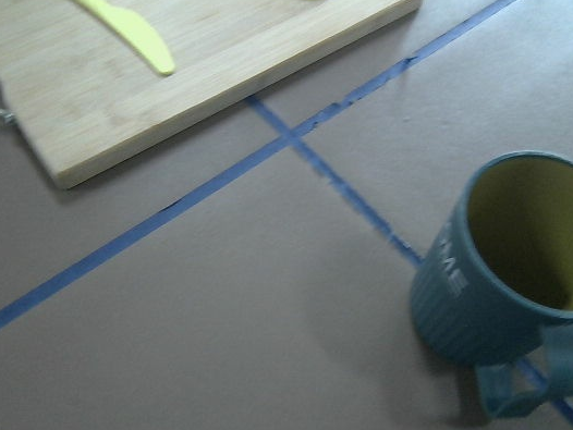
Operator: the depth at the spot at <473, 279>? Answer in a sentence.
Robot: The camera sees the spot at <473, 279> at a depth of 8.7 inches.
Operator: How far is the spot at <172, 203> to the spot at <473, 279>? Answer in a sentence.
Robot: In the real scene, the spot at <172, 203> and the spot at <473, 279> are separated by 7.5 inches, point to point.
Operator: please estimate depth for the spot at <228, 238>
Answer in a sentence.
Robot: Relative to the camera, the spot at <228, 238> sits at a depth of 12.4 inches.
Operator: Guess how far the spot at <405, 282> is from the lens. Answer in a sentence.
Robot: The camera's distance to the spot at <405, 282> comes out to 12.1 inches.
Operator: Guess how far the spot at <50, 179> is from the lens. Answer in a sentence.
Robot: The camera is separated from the spot at <50, 179> by 12.9 inches.
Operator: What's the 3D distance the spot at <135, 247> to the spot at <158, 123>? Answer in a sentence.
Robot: The 3D distance between the spot at <135, 247> and the spot at <158, 123> comes to 3.3 inches.
